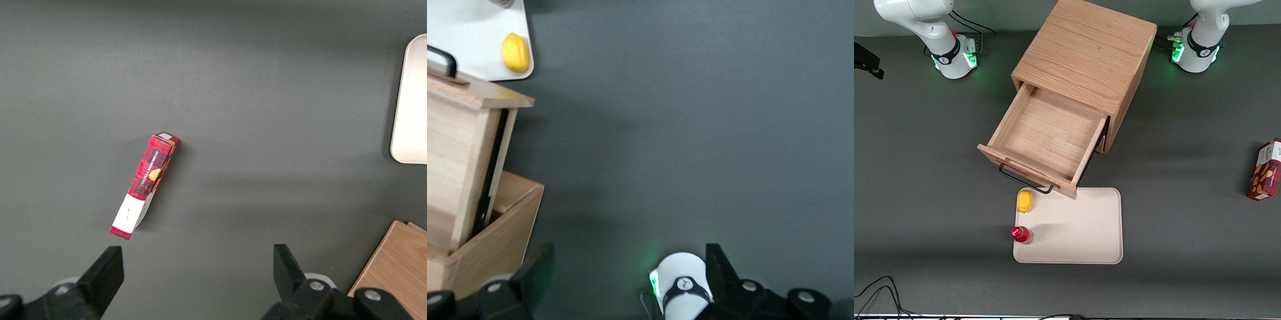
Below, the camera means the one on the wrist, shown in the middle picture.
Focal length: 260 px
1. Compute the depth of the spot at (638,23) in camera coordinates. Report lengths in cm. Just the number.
57.5
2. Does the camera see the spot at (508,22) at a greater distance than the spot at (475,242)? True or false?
True.
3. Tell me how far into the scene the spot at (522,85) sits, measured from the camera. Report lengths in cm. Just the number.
61.5
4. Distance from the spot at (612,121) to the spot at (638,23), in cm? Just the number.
23.0
